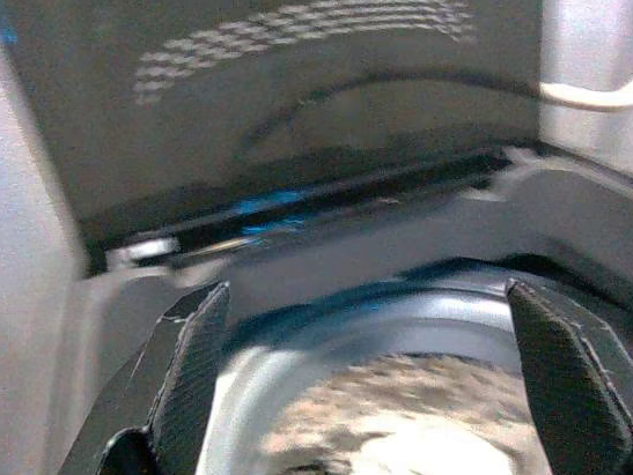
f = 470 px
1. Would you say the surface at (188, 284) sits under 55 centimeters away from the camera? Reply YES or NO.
YES
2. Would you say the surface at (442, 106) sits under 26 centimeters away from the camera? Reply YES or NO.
NO
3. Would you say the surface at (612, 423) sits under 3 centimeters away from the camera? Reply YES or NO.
NO
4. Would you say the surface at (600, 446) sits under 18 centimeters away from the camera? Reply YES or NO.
YES
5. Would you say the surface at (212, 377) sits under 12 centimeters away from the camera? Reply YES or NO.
YES
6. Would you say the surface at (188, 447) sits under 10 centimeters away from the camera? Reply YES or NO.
YES
